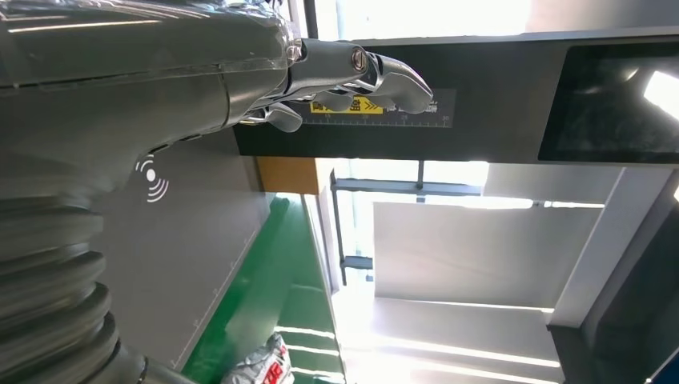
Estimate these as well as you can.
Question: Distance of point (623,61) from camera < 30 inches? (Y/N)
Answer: Y

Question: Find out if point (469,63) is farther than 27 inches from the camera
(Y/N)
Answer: N

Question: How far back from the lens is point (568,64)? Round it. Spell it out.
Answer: fifteen inches

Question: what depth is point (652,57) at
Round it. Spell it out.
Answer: fourteen inches

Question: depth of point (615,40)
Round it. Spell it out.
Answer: fourteen inches

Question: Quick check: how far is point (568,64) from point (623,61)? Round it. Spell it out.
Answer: two inches

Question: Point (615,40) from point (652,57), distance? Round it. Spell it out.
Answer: two inches

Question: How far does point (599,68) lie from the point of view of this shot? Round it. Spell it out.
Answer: fifteen inches

